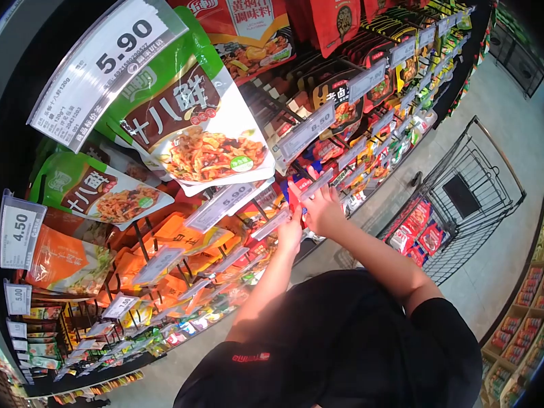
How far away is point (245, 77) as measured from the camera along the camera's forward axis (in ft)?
0.935

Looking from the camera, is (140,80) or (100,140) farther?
(100,140)

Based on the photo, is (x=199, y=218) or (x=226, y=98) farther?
(x=199, y=218)

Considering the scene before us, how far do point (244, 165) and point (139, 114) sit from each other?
0.406ft

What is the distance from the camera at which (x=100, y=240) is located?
302mm

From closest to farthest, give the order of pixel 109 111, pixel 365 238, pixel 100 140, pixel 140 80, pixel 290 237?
pixel 140 80 < pixel 109 111 < pixel 100 140 < pixel 365 238 < pixel 290 237

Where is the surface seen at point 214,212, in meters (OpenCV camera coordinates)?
(-0.074, 0.011, 0.263)

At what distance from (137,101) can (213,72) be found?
7.8 centimetres

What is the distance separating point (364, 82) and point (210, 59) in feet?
0.747

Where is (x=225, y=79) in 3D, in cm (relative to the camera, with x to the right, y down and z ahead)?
(-3.7, -10.5, 15.0)

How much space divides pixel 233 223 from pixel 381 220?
1192mm

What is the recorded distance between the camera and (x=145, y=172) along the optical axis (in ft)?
0.932

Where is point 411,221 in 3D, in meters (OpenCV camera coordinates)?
(0.732, 0.084, 0.914)

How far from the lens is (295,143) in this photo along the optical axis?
0.267 m

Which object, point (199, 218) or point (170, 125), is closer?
point (170, 125)

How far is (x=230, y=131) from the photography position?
18.7 centimetres

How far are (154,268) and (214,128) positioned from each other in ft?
0.745

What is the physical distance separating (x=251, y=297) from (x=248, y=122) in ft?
1.344

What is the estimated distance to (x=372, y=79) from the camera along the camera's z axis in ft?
0.834

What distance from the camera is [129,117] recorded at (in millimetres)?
160

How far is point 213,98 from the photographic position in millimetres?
161

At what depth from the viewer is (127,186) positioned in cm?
22.9

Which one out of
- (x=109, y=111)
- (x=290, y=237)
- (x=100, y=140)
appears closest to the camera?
(x=109, y=111)
